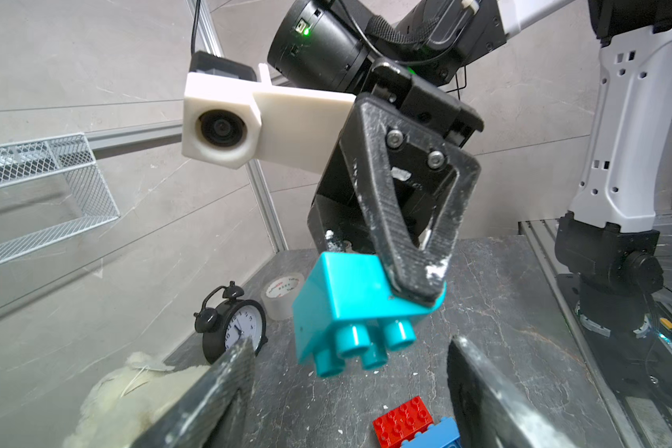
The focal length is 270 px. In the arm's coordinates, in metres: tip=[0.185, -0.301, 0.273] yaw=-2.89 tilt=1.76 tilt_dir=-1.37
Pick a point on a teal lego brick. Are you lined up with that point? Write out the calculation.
Teal lego brick: pixel (351, 320)
Where the gripper would land, going straight down: below the picture
Gap right in the picture ~ 0.008 m
Gap up in the picture ~ -0.020 m, after correcting for the viewing angle (in raw pixels, the point is above the landing spot)
Picture right, in the arm's axes = (cos(yaw), sin(yaw)) = (cos(-2.89), sin(-2.89)) = (-0.969, -0.249)
Picture up, in the arm's axes = (-sin(yaw), cos(yaw)) = (0.249, -0.969)
Move = gap right * picture right + gap up * picture up = 0.008 * (-0.969, -0.249) + (-0.020) * (0.249, -0.969) = (-0.013, 0.017) m
New position = tip + move = (0.185, -0.301) + (-0.013, 0.017) = (0.172, -0.284) m
Distance to move = sqrt((-0.013)**2 + 0.017**2) = 0.021 m
Lined up (within 0.02 m)? 0.021 >= 0.02, so no
